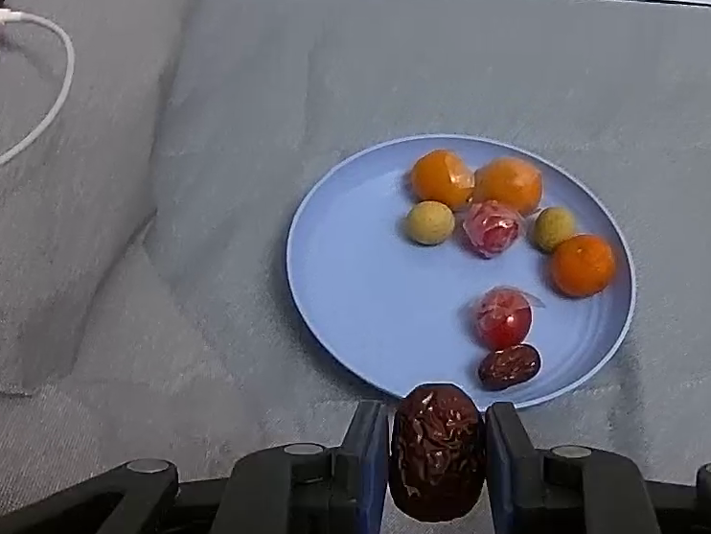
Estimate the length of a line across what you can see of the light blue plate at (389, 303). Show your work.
Physical size ≈ 20.1 cm
Edge pixels: (286, 250), (635, 289)
Size in pixels = √((635 - 286)² + (289 - 250)²) = 351 px
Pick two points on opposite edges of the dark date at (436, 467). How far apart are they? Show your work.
Physical size ≈ 2.9 cm
Edge pixels: (436, 383), (436, 522)
Size in pixels = 522 - 383 = 139 px
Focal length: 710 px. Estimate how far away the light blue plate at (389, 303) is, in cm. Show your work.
Distance from the camera = focal length × physical size / size in pixels = 710 × 20.1 / 351 = 40.7 cm
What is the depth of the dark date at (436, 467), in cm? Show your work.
Distance from the camera = focal length × physical size / size in pixels = 710 × 2.9 / 139 = 14.8 cm
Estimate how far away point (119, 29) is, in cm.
37.1
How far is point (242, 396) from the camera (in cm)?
34.5
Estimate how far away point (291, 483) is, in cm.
9.4
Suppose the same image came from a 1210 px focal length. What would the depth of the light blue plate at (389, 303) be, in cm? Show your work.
Distance from the camera = focal length × physical size / size in pixels = 1210 × 20.1 / 351 = 69.3 cm
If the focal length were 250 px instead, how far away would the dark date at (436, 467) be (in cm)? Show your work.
Distance from the camera = focal length × physical size / size in pixels = 250 × 2.9 / 139 = 5.2 cm
